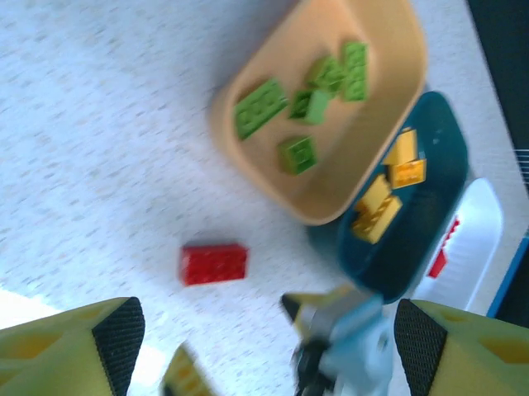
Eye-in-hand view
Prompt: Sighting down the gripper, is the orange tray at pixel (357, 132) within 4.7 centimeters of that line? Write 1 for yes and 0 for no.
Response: 0

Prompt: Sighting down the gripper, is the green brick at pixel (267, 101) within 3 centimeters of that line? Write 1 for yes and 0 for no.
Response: 1

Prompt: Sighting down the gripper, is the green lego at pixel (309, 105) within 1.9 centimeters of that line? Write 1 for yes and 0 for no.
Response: 0

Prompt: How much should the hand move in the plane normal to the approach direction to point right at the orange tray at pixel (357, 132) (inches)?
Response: 3.9 inches right; 1.1 inches down.

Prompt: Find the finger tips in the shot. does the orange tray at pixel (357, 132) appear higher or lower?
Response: Higher.

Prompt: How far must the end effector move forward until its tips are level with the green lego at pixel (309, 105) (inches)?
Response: 9.9 inches forward.

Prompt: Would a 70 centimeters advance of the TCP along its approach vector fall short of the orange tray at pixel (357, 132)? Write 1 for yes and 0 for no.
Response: 0

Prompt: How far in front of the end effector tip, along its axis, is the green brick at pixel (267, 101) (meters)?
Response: About 0.253 meters.

